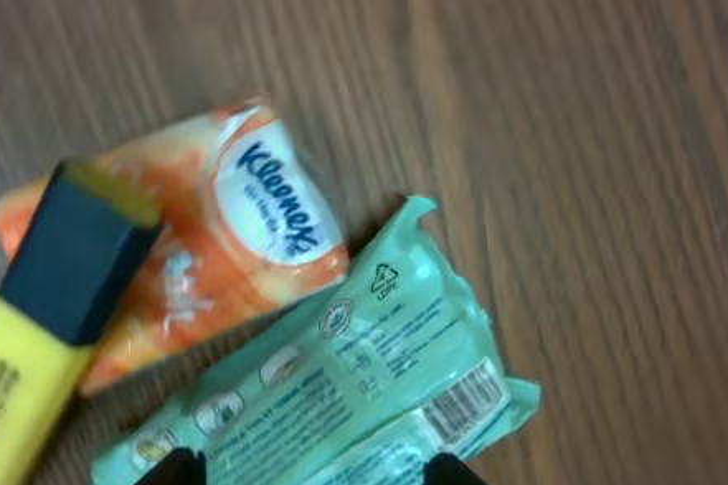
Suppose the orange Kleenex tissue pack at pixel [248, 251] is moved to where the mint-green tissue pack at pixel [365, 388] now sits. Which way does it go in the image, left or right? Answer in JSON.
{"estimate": "right"}
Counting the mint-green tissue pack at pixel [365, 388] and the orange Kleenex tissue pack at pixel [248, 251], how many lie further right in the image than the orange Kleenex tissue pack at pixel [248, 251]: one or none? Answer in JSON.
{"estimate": "one"}
